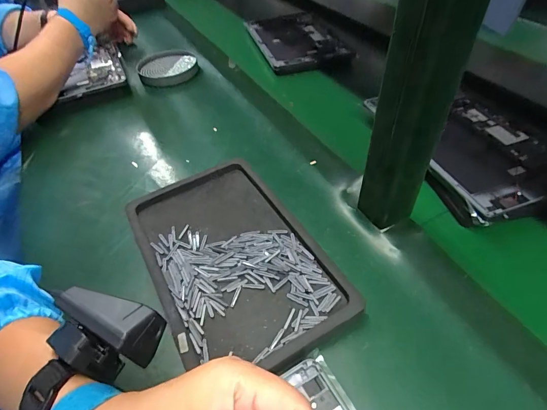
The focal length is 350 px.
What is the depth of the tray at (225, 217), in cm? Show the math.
Edges: (208, 170), (287, 368)
True span ~ 21.6 cm
Span in the image = sqrt((287 - 208)**2 + (368 - 170)**2) = 213 px
Distance = focal length * true span / span in the image = 350 * 21.6 / 213 = 35.5 cm
